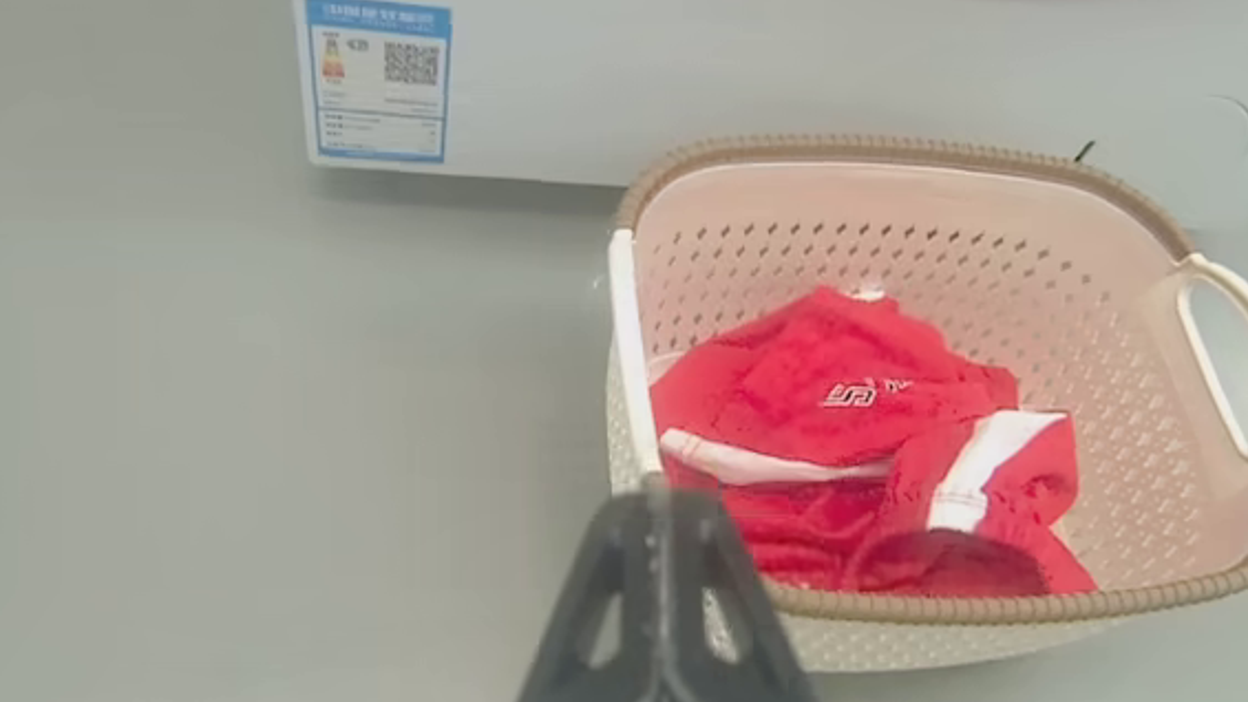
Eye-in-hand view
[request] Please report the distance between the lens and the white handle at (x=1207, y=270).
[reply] approximately 508mm
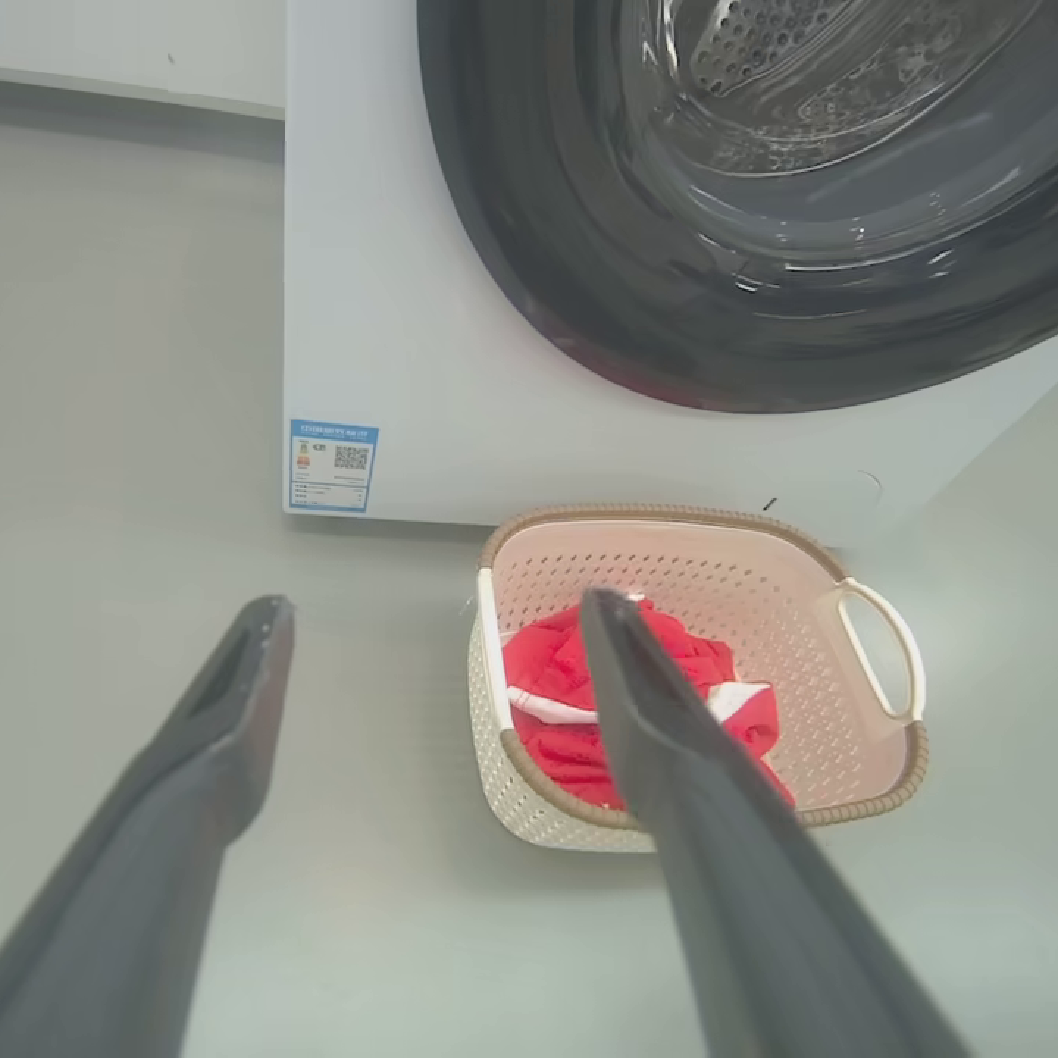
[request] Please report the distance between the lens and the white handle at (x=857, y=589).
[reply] approximately 525mm
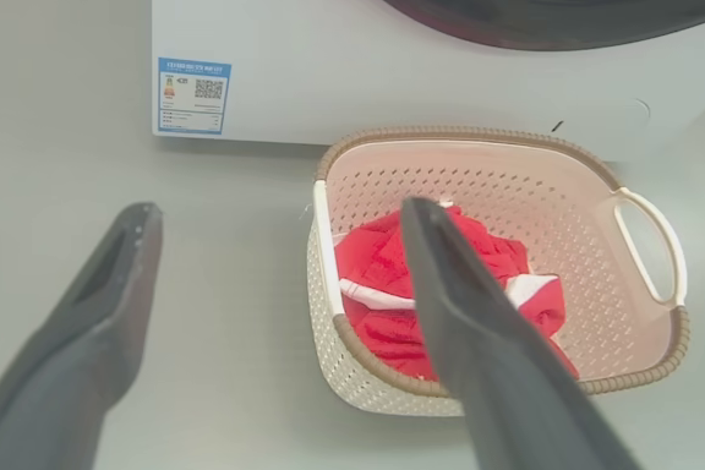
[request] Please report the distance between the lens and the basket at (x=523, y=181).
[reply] approximately 589mm
